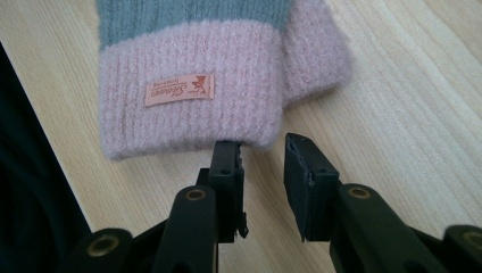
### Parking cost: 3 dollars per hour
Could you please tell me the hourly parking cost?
Parking costs 3 dollars per hour.

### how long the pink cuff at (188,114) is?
8.1 centimeters

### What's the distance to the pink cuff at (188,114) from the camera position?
10.6 centimeters

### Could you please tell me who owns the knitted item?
Sorry, I can't tell from the photo.

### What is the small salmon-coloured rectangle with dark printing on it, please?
A sewn-on label or tag.

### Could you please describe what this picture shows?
A black two-fingered gripper is positioned in front of a fuzzy pink and blue-grey knitted item with a small label, lying on a light wooden surface.

